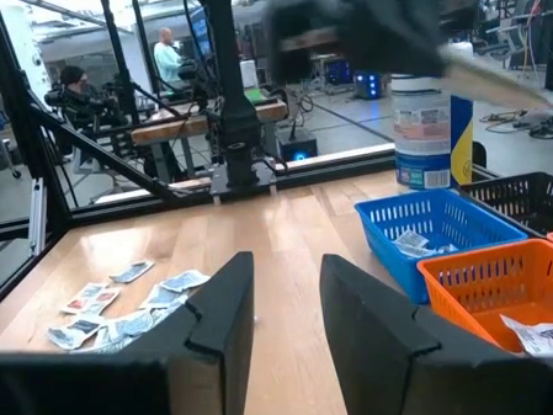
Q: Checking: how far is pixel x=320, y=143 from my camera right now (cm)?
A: around 320.7cm
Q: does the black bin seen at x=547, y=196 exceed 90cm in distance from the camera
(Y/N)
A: N
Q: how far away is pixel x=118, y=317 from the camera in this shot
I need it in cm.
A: around 43.8cm
